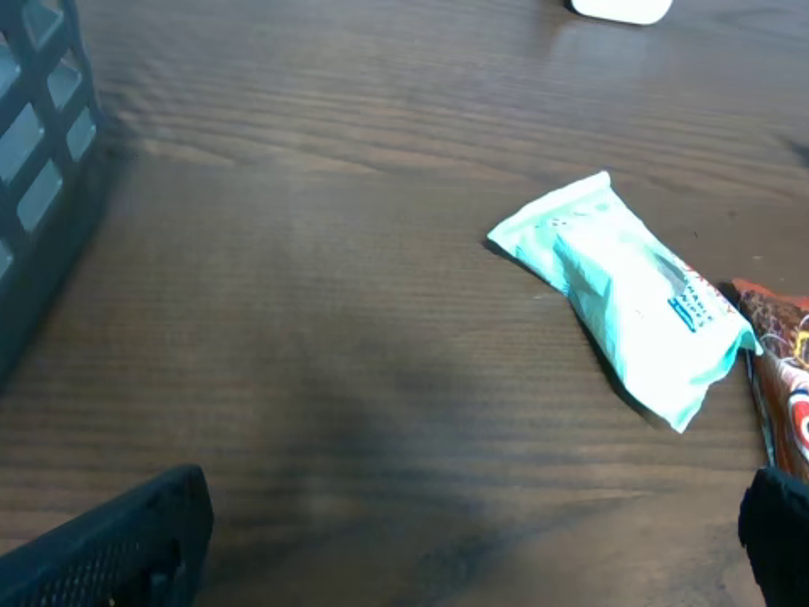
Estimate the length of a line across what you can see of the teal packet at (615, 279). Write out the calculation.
Physical size: about 11.7 cm
Opposite edges: (539, 199), (712, 381)
Apparent size = sqrt((712 - 539)^2 + (381 - 199)^2) = 251 px
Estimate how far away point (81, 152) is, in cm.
20.4
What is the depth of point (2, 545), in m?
0.166
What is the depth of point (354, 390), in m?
0.219
